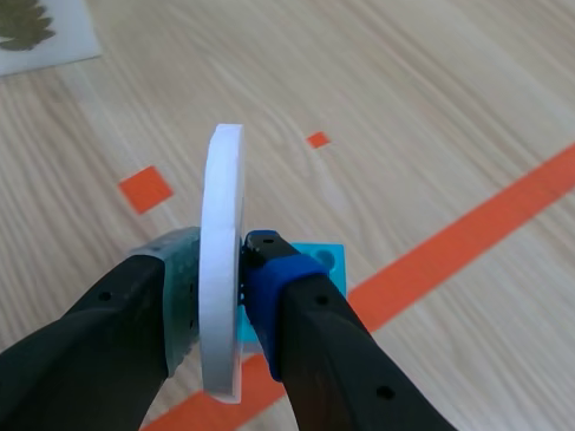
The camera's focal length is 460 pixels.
<question>From the camera's point of view, which is nearer: the spot at pixel (541,27) or the spot at pixel (376,172)?</question>
<answer>spot at pixel (376,172)</answer>
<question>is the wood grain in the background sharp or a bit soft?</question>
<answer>it's a bit soft and blurry.</answer>
<question>I need to know which is nearer the camera, the fern-leaf card at pixel (17,5) or the spot at pixel (365,37).</question>
<answer>fern-leaf card at pixel (17,5)</answer>
<question>depth of the spot at pixel (121,25)
Give it in cm. Number only.</question>
<answer>26.7</answer>
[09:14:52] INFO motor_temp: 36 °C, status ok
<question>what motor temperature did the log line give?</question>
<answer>the log gave a motor temperature of 36 °c.</answer>
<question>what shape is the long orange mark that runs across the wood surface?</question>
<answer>a long straight strip</answer>
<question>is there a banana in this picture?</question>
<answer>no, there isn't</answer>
<question>What's the distance to the spot at pixel (376,415) from the camera position (cm)? Number only.</question>
<answer>6.0</answer>
